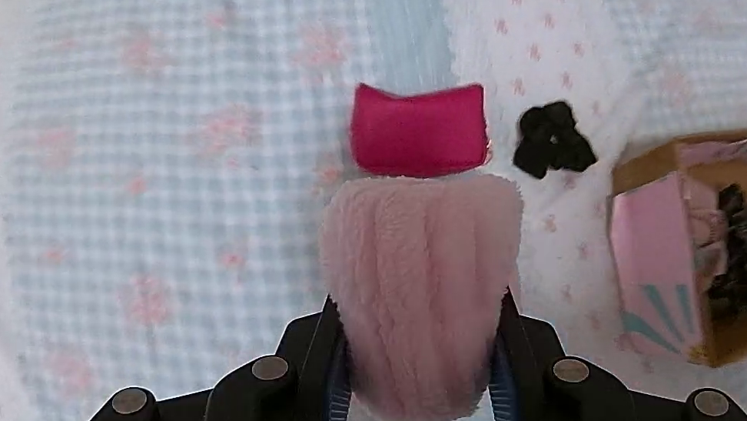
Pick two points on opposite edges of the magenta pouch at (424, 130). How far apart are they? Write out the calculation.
True span ≈ 10.0 cm
Opposite edges: (349, 130), (486, 131)
Span in pixels = √((486 − 349)² + (131 − 130)²) = 137 px
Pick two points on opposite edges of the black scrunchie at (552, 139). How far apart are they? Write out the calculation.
True span ≈ 5.4 cm
Opposite edges: (545, 104), (556, 170)
Span in pixels = √((556 − 545)² + (170 − 104)²) = 67 px
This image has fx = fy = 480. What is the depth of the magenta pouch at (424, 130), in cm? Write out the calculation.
Distance from the camera = focal length × true span ÷ span in pixels = 480 × 10.0 ÷ 137 = 35.0 cm
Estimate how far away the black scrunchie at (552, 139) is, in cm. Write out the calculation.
Distance from the camera = focal length × true span ÷ span in pixels = 480 × 5.4 ÷ 67 = 38.7 cm
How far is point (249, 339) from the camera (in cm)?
31.9
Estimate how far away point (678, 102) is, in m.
0.418
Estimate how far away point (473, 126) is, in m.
0.344
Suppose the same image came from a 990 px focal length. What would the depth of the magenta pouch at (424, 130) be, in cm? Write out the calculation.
Distance from the camera = focal length × true span ÷ span in pixels = 990 × 10.0 ÷ 137 = 72.3 cm
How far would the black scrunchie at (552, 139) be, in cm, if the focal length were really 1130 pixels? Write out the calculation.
Distance from the camera = focal length × true span ÷ span in pixels = 1130 × 5.4 ÷ 67 = 91.1 cm
